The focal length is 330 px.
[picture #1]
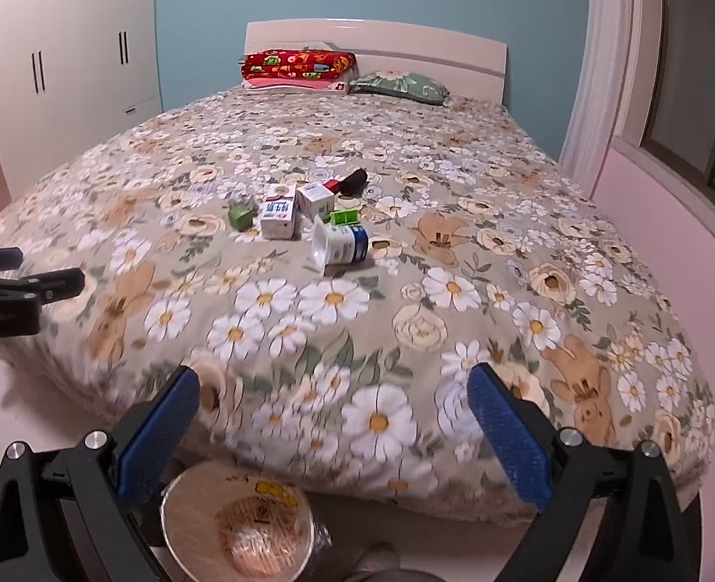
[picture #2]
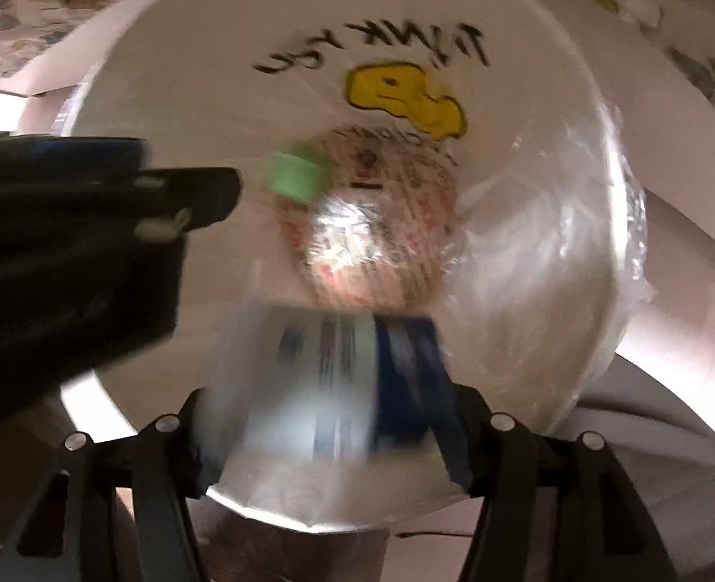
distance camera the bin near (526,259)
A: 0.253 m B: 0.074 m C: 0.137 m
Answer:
C
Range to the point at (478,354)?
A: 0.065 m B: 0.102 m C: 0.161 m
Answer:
C
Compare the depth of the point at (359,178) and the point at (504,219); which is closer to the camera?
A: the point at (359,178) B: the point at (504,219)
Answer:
B
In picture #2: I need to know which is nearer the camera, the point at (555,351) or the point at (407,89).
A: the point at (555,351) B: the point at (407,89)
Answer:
A
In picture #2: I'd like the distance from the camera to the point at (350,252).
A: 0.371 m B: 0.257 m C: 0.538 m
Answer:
A
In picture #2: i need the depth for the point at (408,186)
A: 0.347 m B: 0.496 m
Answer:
A
